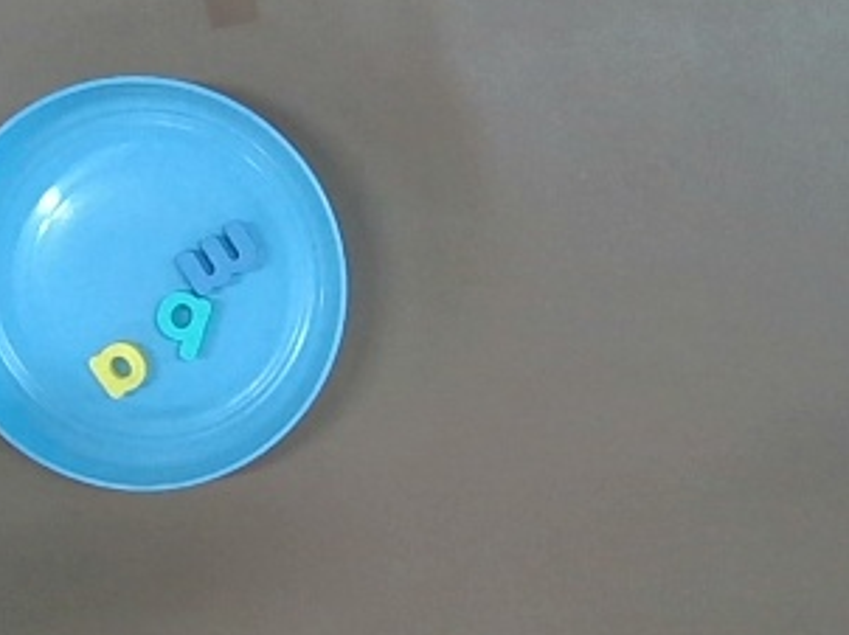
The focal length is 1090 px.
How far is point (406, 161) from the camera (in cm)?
53.4
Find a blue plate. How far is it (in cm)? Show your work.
Pixel: (96, 203)
Opposite edges: (139, 80), (139, 490)
Size in pixels = 490 - 80 = 410 px
Real size ≈ 19.8 cm
Distance from the camera = focal length * real size / size in pixels = 1090 * 19.8 / 410 = 52.6 cm
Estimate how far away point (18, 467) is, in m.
0.553
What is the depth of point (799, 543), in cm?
55.3
